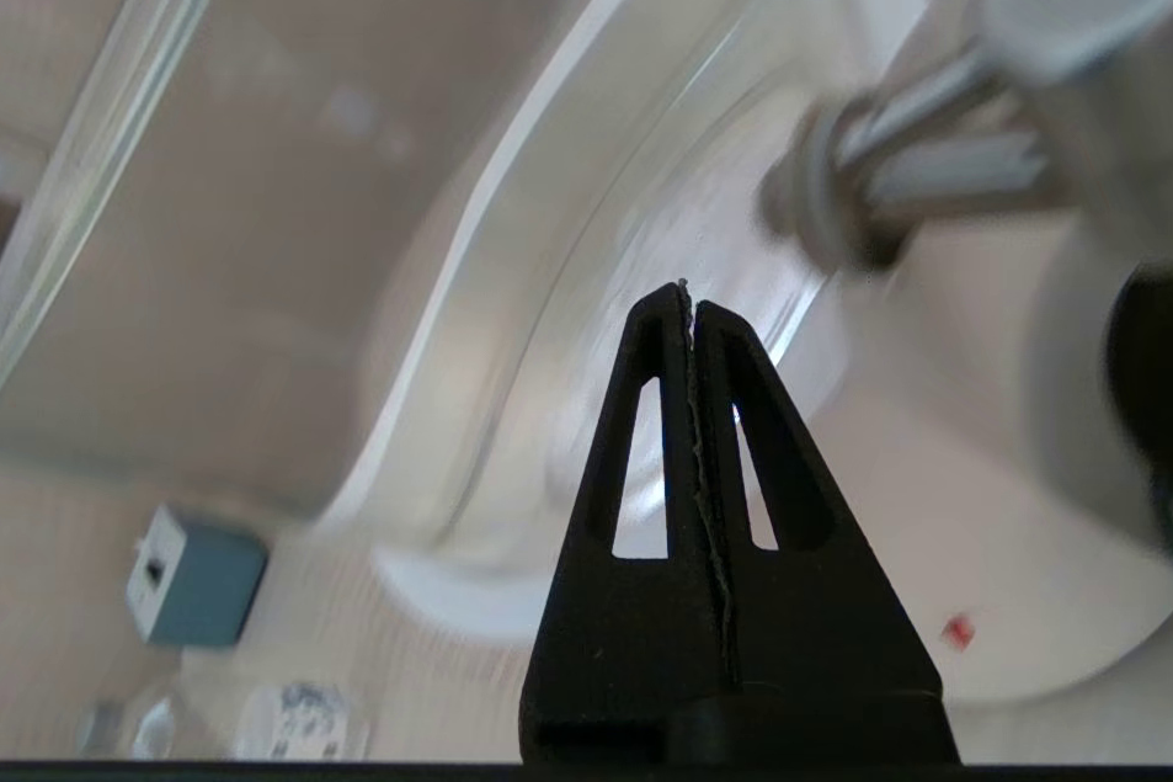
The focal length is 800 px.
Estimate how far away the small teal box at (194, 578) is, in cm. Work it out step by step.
Actual span ≈ 11.8 cm
Edge pixels: (174, 645), (211, 523)
Apparent span = sqrt((211 - 174)^2 + (645 - 523)^2) = 127 px
Distance from the camera = focal length * actual span / apparent span = 800 * 11.8 / 127 = 74.3 cm
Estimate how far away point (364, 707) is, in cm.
63.1
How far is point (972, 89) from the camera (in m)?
0.104
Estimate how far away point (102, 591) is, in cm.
99.7
